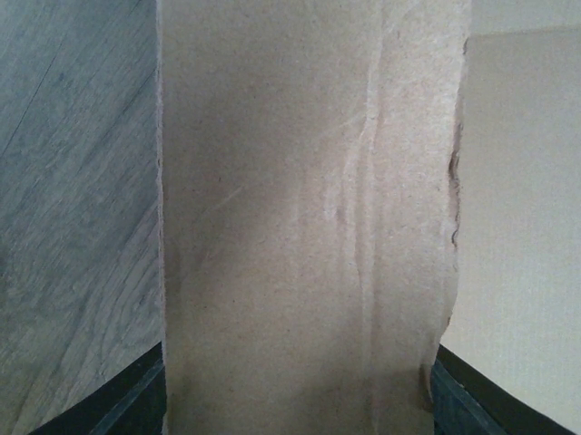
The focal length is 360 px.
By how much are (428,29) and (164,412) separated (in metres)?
0.09

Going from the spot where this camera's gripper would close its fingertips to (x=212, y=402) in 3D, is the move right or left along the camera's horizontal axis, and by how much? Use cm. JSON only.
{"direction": "left", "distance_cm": 1.7}

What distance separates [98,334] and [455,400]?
298 millimetres

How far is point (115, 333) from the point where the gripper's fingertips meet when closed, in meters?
0.24

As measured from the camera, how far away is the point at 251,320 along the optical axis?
0.229ft

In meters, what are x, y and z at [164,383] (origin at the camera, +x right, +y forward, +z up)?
(-0.026, 0.071, -0.033)

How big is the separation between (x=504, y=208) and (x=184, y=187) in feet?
0.70

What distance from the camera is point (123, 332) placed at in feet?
0.92

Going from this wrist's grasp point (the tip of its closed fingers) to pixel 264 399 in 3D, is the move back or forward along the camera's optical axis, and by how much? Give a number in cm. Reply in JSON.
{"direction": "back", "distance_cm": 2.4}

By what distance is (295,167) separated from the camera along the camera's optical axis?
68 millimetres

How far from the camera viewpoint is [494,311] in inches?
8.83

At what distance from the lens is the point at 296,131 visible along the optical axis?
0.07 meters

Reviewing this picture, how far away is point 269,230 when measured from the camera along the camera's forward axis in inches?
2.70

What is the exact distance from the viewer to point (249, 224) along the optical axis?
6.9 centimetres

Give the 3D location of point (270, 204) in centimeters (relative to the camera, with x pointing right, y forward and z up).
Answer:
(-0.5, 6.8, 0.3)

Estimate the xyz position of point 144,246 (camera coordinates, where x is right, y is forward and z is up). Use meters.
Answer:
(-0.115, 0.273, -0.020)

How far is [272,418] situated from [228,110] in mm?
62

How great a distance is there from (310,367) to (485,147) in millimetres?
205

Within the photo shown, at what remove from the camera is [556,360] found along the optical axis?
0.717 feet

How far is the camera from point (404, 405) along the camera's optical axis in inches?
2.73

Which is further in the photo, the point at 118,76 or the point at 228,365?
the point at 118,76

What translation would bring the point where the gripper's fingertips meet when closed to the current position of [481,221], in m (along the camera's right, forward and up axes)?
(0.118, 0.128, 0.034)

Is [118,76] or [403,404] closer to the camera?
[403,404]

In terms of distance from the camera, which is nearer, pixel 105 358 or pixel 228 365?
pixel 228 365

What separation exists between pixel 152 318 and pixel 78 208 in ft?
0.35
